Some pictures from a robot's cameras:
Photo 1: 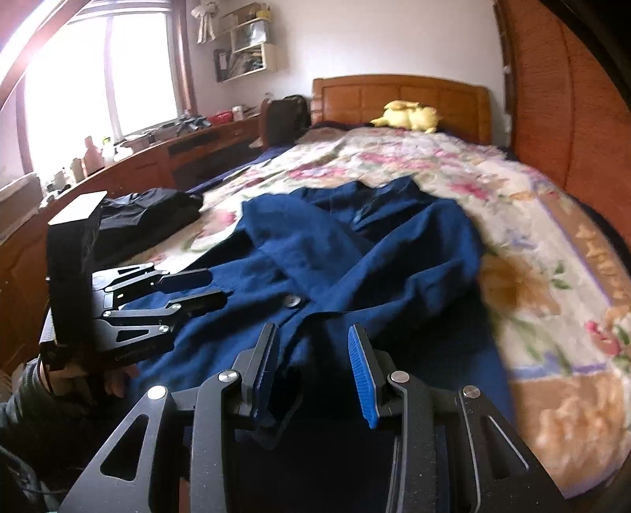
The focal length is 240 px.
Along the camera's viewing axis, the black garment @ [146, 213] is 19.4 inches out.
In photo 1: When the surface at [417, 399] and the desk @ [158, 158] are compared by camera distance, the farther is the desk @ [158, 158].
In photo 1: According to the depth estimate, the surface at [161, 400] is 2.3 inches from the camera.
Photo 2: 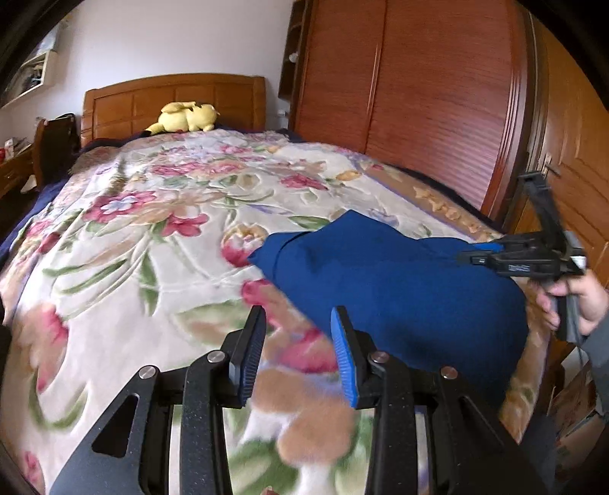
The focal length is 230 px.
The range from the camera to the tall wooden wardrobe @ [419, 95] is 28.3 inches.
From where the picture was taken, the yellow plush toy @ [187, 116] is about 45.4 inches away.
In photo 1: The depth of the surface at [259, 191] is 26.5 inches.
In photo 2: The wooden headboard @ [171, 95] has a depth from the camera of 47.0 inches.
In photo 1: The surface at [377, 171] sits 29.5 inches from the camera.
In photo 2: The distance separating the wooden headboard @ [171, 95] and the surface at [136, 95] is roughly 10.8 inches.
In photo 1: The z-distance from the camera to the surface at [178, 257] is 16.6 inches.
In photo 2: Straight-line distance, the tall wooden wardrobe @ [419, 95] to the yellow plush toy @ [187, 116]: 50.6 inches.
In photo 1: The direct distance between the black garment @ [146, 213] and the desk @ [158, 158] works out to 35.1 inches.
